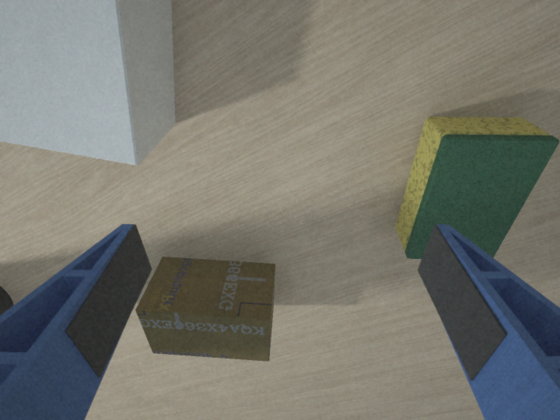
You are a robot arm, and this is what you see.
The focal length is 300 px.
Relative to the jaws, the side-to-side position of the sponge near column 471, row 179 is 10.2 cm right.
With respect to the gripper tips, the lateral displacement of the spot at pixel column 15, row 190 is 20.1 cm left.
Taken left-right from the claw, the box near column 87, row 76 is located 7.9 cm left.
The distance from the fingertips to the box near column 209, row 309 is 15.6 cm.
